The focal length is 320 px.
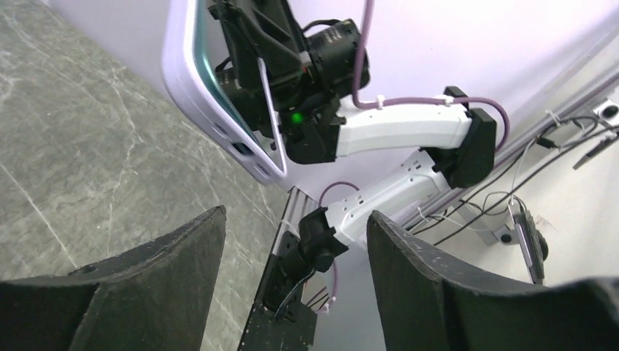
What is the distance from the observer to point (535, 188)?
3.058 ft

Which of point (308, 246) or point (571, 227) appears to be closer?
point (308, 246)

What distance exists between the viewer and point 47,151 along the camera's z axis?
44.8 centimetres

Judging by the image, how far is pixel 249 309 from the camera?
498mm

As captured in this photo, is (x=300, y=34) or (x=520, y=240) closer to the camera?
(x=300, y=34)

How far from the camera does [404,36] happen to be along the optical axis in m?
0.678

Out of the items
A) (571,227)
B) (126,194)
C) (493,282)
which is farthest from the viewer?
(571,227)

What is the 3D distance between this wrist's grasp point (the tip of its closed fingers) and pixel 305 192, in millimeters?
722

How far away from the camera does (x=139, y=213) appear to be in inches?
19.01

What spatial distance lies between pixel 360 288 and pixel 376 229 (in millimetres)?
672

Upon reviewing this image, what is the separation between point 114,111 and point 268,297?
1.478 feet

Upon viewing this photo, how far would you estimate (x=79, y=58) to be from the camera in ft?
2.059

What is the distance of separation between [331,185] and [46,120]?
601 millimetres

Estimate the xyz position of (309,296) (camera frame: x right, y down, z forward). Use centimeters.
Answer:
(0.2, 23.1, 61.2)

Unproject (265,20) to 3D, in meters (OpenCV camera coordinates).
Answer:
(-0.028, -0.102, 0.203)

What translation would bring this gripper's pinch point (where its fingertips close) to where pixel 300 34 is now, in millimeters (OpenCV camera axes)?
(-1, -133, 105)

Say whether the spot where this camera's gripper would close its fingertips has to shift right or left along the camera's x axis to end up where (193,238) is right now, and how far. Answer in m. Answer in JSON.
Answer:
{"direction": "left", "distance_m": 0.033}

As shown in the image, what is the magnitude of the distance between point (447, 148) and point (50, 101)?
630 mm

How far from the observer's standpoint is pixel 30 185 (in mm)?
402

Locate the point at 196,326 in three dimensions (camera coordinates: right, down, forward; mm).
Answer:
(-40, 53, 111)

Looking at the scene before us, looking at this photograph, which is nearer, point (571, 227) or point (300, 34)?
point (300, 34)

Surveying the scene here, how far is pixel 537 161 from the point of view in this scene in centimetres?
69.8

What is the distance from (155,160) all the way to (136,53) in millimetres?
327

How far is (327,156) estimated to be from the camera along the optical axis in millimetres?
379

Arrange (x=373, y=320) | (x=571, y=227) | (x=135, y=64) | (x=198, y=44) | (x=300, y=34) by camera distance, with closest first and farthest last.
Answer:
(x=198, y=44), (x=300, y=34), (x=373, y=320), (x=135, y=64), (x=571, y=227)

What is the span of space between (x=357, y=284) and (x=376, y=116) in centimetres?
49.4

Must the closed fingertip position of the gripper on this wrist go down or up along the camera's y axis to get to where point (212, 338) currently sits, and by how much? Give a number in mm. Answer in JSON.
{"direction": "down", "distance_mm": 203}
